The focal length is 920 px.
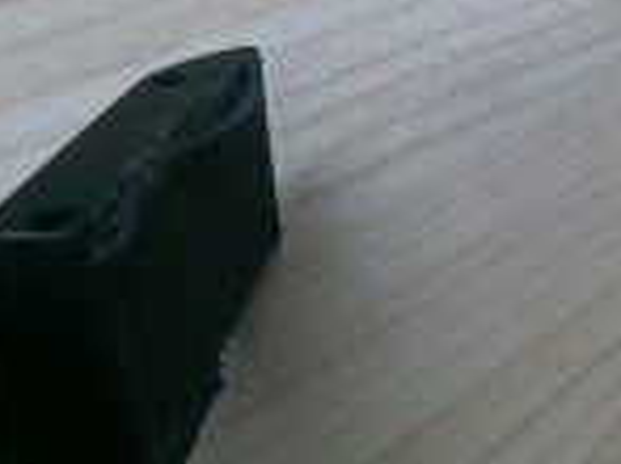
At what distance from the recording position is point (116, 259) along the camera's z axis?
0.070 m

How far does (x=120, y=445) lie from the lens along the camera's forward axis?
0.248ft

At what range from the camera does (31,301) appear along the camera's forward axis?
71 millimetres

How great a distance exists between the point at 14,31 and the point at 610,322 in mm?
79

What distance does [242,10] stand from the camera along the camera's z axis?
11.7 cm

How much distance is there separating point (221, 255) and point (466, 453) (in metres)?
0.034

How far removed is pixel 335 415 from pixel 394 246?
0.75 inches

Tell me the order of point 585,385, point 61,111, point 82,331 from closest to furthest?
point 82,331, point 585,385, point 61,111

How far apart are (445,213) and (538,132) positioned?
15 mm

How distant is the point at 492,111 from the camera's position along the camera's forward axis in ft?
0.351

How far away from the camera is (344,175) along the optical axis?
0.108 m

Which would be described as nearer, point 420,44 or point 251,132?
point 251,132

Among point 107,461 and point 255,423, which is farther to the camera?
point 255,423

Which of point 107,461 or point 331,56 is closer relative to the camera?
point 107,461

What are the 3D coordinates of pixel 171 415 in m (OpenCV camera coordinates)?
(-0.010, 0.014, 0.079)

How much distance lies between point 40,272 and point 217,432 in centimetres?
4.0

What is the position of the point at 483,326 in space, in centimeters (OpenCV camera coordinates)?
(1.9, 1.0, 10.0)

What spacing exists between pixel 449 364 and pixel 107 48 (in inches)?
2.22

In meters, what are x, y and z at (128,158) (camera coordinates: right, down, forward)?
(-0.014, -0.006, 0.076)

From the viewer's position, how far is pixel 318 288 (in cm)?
10.5

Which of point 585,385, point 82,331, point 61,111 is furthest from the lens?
point 61,111

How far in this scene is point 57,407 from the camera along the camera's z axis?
0.245ft

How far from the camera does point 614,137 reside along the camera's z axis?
10.3cm
